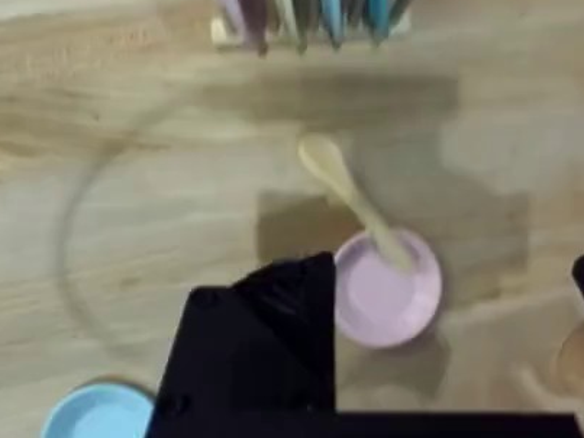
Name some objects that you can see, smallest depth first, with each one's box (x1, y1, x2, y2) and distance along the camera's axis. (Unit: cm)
wooden spoon: [299, 135, 414, 273], 35.7 cm
pink plate: [335, 229, 442, 348], 36.2 cm

